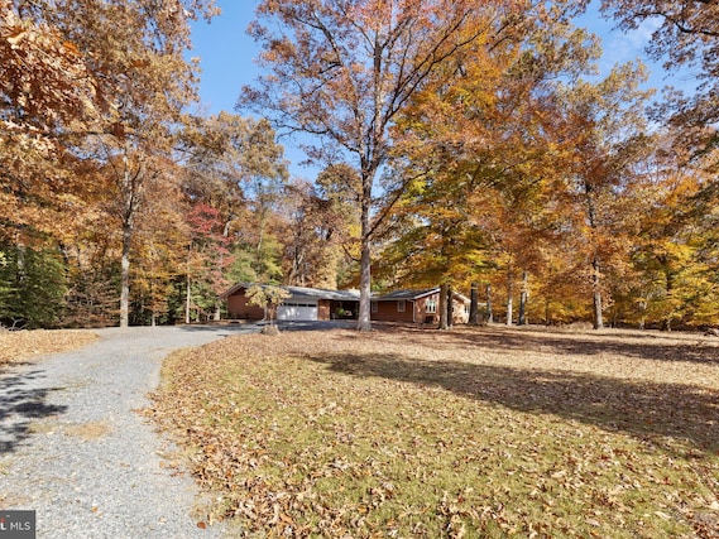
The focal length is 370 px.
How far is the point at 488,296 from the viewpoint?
3245cm

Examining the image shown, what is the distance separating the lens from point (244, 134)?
3466 cm

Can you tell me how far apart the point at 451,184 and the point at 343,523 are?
54.3 ft

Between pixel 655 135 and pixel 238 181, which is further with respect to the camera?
pixel 238 181

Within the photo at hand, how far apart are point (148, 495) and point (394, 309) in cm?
3332

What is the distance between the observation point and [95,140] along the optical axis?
1724 centimetres

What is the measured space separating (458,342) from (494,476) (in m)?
10.8

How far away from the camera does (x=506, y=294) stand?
3289cm

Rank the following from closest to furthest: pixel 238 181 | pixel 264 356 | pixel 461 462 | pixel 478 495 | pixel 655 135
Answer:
pixel 478 495
pixel 461 462
pixel 264 356
pixel 655 135
pixel 238 181

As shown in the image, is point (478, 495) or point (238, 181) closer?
point (478, 495)

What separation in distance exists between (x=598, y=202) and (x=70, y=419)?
25.9m

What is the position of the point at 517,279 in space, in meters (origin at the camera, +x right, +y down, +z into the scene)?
(11.76, 0.75, 27.52)

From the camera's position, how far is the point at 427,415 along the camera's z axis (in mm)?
5882

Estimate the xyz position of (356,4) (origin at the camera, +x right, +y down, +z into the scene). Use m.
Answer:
(-0.12, -10.98, 15.13)

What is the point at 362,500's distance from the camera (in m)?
3.69

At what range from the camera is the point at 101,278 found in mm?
24314

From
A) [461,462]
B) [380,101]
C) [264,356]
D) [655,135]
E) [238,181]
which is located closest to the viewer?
[461,462]

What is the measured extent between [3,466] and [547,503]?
6.03 meters

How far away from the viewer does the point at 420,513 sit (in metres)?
3.48

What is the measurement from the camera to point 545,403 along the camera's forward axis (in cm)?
658

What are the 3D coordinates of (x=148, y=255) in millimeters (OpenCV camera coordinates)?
(-14297, -941, 24454)

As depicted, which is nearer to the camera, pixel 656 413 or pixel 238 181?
pixel 656 413

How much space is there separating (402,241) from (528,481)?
1573cm
